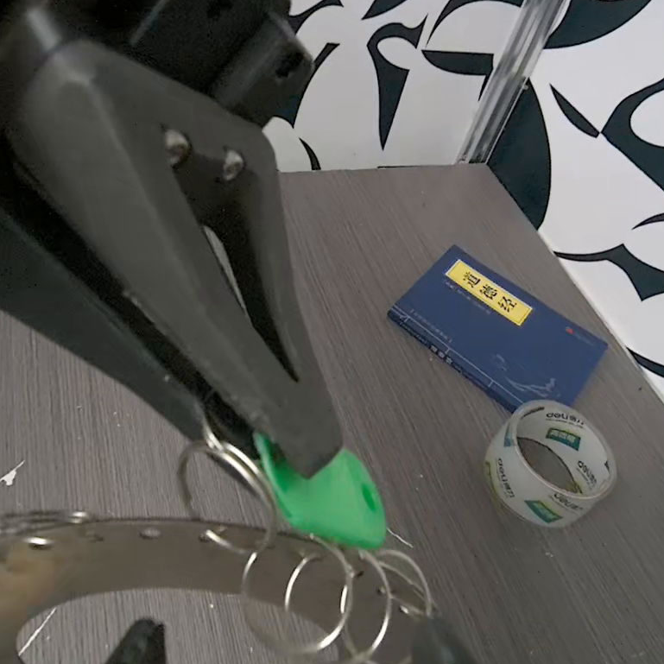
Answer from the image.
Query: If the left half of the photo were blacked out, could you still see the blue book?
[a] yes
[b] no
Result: [a] yes
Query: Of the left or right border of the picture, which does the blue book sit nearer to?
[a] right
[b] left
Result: [a] right
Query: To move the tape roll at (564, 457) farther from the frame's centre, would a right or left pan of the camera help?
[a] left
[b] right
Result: [a] left
